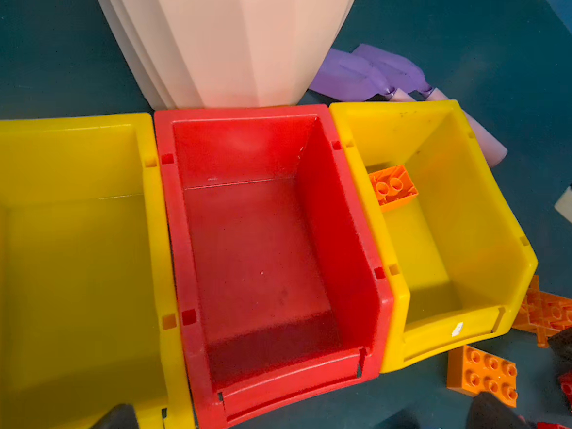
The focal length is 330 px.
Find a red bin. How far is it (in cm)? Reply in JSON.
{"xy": [342, 235], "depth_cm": 22.5}
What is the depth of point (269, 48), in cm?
19.6
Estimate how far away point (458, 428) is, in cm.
25.5
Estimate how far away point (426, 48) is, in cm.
42.3
